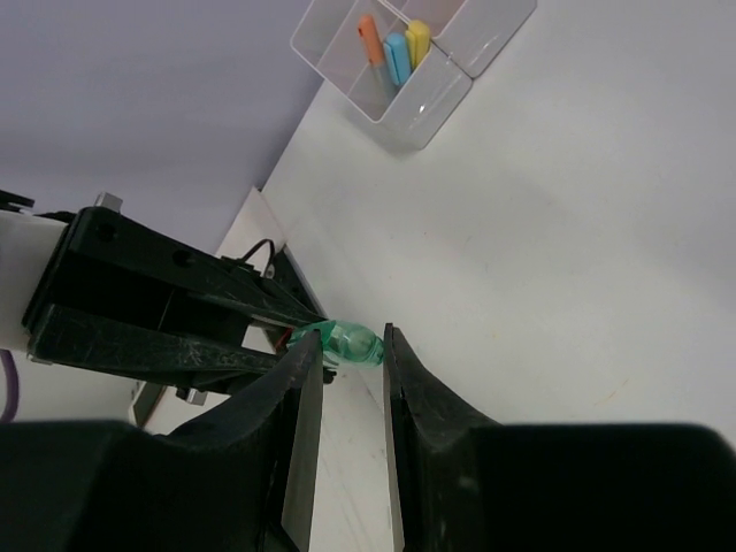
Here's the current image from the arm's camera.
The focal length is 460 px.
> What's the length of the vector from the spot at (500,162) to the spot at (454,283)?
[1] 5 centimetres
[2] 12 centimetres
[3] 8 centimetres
[2] 12 centimetres
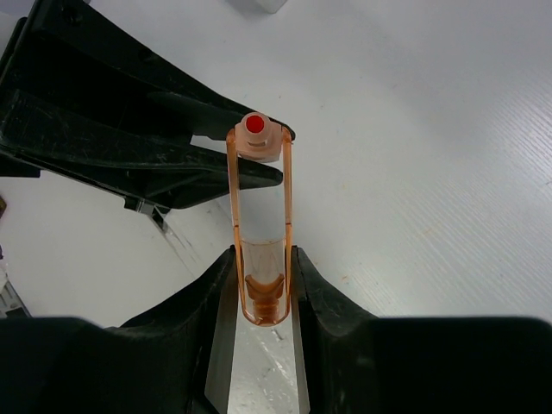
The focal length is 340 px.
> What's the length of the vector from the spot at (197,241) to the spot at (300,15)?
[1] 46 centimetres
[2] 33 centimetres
[2] 33 centimetres
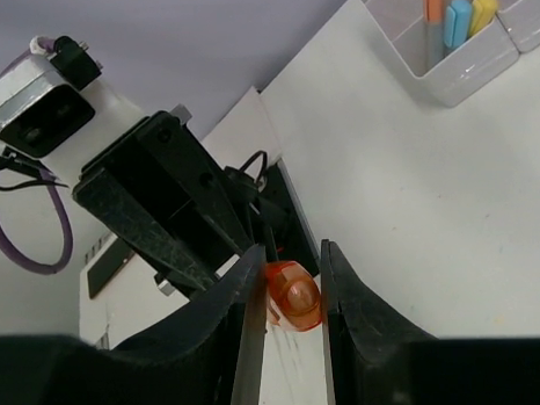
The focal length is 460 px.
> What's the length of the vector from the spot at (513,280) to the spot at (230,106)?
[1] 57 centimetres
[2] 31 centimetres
[1] 57 centimetres
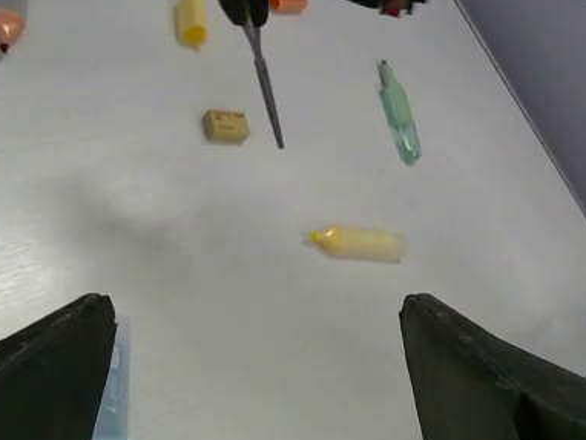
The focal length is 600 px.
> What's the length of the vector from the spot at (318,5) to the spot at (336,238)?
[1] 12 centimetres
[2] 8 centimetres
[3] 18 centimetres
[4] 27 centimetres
[4] 27 centimetres
